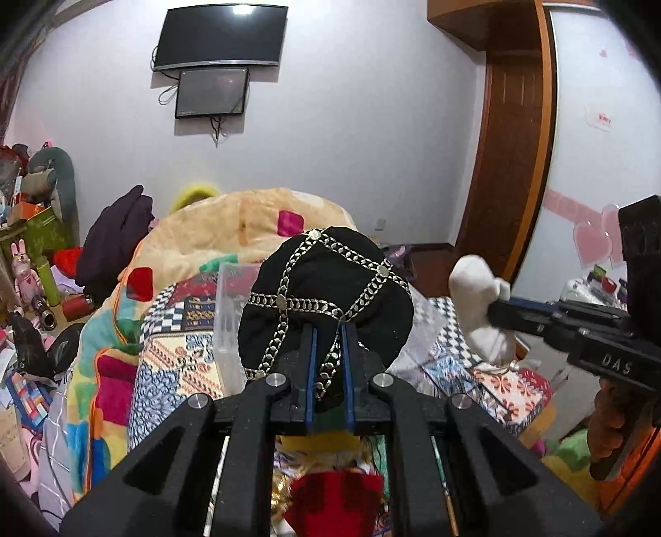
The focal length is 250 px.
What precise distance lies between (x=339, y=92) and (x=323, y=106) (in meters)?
0.15

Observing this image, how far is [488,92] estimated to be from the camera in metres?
1.51

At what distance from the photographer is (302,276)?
0.441 ft

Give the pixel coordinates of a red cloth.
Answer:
(335, 500)

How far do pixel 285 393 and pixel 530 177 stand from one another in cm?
207.1

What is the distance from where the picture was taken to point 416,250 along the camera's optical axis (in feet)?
7.16

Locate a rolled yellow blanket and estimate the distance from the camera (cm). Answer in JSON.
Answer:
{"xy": [248, 223], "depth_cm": 69.5}

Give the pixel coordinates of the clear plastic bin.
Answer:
(231,314)

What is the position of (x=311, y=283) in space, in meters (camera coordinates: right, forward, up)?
(-0.010, 0.130, -0.009)

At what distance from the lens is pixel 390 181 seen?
1771mm

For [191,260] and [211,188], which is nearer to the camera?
[191,260]

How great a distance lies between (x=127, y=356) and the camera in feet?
1.06

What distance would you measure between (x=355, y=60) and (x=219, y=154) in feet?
3.44

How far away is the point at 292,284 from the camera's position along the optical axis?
13.2cm

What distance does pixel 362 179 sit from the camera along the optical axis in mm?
1684

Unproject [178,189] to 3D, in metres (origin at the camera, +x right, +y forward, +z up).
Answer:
(-0.909, 1.264, 0.460)

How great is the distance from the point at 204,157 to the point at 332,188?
851 millimetres

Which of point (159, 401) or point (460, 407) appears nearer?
point (460, 407)

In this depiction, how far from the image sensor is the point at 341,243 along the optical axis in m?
0.15

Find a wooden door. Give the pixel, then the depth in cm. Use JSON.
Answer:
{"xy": [512, 165], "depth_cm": 149.2}

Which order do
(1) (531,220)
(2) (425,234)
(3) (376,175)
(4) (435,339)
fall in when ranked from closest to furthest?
(4) (435,339) → (1) (531,220) → (3) (376,175) → (2) (425,234)
